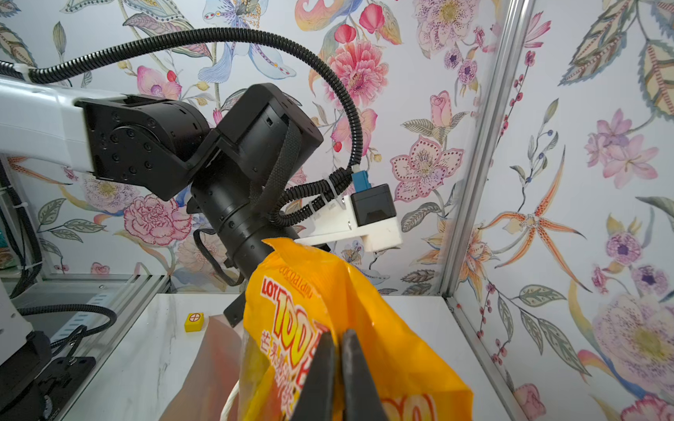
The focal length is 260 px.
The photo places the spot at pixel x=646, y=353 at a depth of three hundred sixteen millimetres.
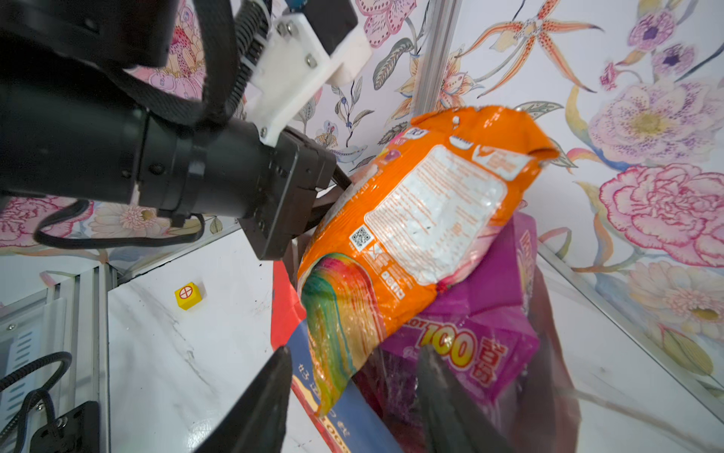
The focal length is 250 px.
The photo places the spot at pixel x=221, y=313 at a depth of four hundred twenty millimetres.
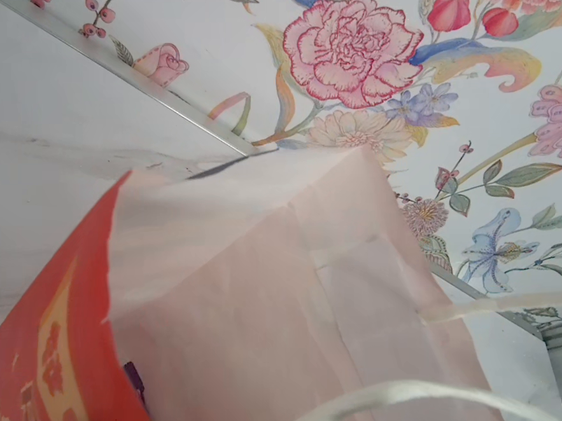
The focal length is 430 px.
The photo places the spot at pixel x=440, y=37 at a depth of four hundred seventy-four millimetres.
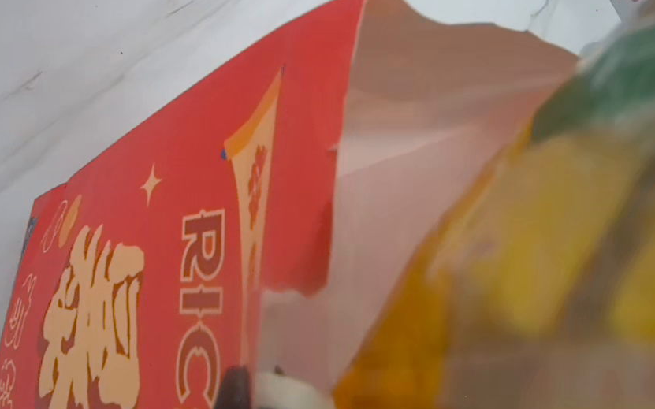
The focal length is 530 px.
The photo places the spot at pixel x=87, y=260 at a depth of one hundred seventy-five millimetres.
